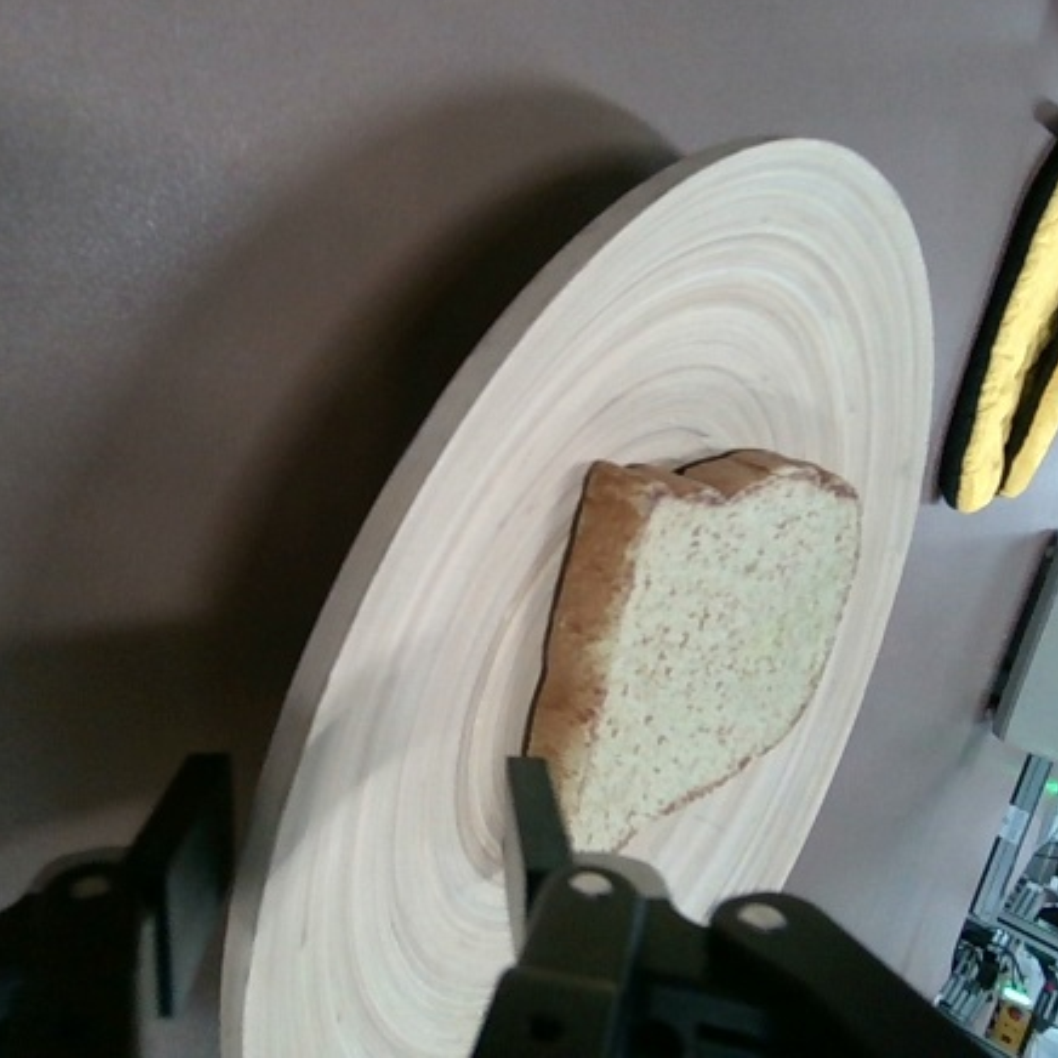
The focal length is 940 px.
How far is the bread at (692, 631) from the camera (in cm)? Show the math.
Actual size ≈ 11.6 cm
Endpoints: (641, 829), (739, 451)
Apparent size = √((739 - 641)² + (829 - 451)²) = 390 px
Distance from the camera = focal length · actual size / apparent size = 940 · 11.6 / 390 = 28.0 cm
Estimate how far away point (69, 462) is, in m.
0.149
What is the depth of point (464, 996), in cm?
25.8
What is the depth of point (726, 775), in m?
0.311
